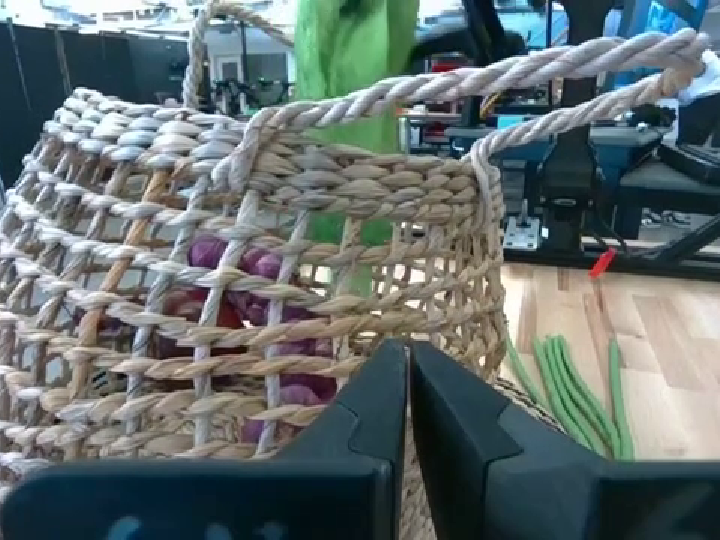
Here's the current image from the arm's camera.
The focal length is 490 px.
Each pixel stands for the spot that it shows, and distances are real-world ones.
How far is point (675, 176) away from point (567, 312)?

68.9 cm.

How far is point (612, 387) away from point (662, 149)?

93.4 cm.

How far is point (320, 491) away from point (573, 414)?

33.1 cm.

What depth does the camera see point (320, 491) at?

3.4 cm.

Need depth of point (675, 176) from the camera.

95.0 cm.

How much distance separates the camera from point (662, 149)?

106.6 cm.

